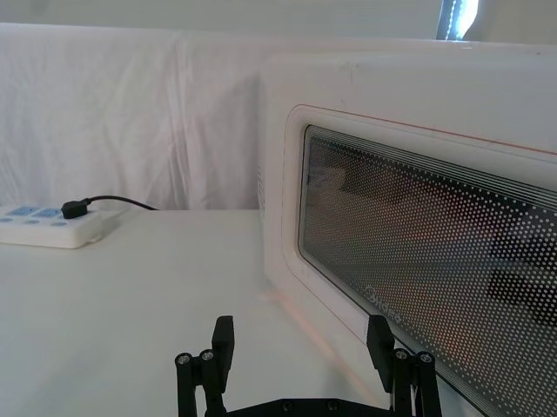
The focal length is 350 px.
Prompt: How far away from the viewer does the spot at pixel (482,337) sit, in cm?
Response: Depth: 17.3 centimeters.

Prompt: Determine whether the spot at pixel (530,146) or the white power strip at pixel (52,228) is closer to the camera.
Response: The spot at pixel (530,146) is nearer.

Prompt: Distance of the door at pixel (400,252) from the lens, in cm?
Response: Approximately 21.7 centimeters.

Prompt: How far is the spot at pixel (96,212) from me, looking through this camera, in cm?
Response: Maybe 52.7 centimeters.

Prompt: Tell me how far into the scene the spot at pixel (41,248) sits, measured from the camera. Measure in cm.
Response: That's 47.8 centimeters.

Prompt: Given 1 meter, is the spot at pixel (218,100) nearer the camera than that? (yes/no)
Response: Yes

